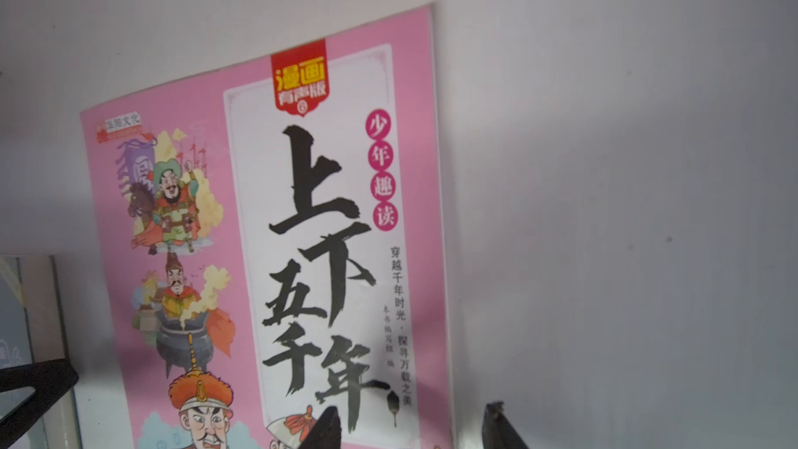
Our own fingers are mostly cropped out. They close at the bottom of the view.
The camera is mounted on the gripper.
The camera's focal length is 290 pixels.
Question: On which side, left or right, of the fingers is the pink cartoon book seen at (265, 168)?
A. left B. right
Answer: A.

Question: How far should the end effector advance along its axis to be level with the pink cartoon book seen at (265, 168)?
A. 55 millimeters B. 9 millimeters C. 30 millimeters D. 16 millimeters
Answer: A.

